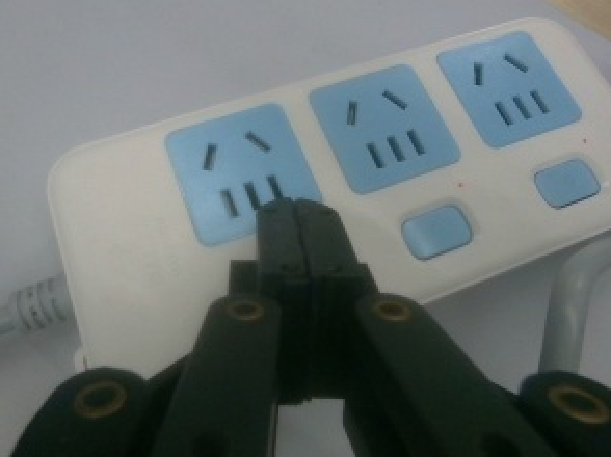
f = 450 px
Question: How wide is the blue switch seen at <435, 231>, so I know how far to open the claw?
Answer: 11 millimetres

